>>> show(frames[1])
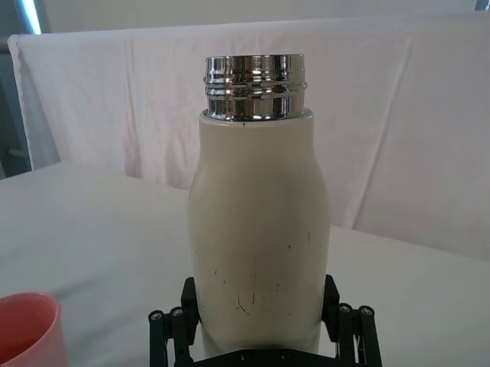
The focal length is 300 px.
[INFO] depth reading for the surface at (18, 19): 1.102 m
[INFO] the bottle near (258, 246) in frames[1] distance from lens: 0.123 m
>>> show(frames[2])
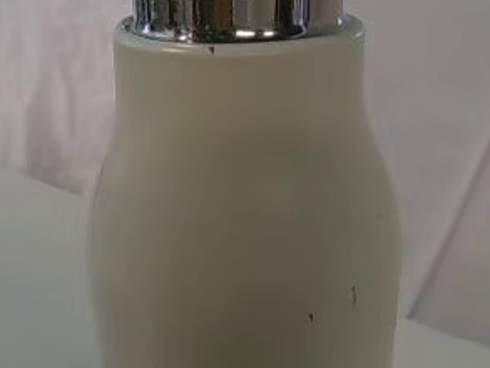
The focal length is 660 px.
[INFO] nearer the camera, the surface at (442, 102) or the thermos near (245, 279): the thermos near (245, 279)
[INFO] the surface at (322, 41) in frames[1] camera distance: 0.455 m
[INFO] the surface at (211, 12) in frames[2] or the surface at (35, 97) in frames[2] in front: the surface at (211, 12) in frames[2]
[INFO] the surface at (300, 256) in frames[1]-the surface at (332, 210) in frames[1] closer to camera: the surface at (300, 256) in frames[1]
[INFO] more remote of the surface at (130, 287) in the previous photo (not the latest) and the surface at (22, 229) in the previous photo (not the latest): the surface at (22, 229) in the previous photo (not the latest)
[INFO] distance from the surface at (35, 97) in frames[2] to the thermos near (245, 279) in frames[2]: 0.604 m
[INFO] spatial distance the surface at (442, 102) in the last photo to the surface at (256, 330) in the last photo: 0.410 m
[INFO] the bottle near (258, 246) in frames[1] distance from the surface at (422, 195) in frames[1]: 0.430 m
